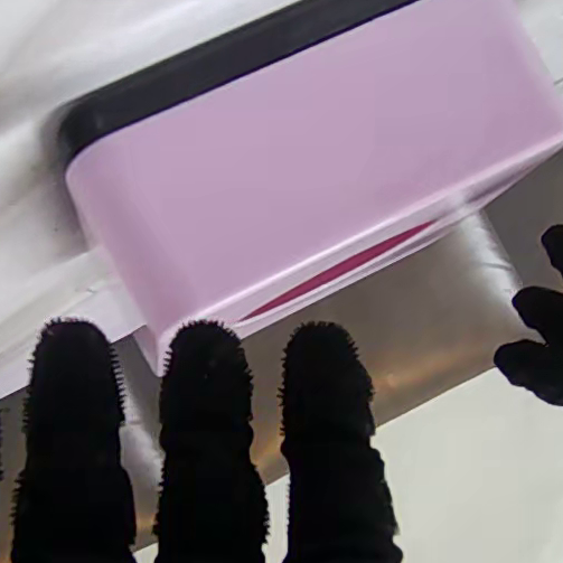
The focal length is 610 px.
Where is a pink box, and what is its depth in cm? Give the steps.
Pixel: (282, 158)
Endpoints: (97, 245), (535, 51)
Span in the image = √((535 - 97)² + (245 - 51)²) = 479 px
True span ≈ 16.1 cm
Depth = focal length · true span / span in the image = 610 · 16.1 / 479 = 20.5 cm
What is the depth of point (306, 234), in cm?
19.2
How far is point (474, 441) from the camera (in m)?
0.572
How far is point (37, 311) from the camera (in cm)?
36.4
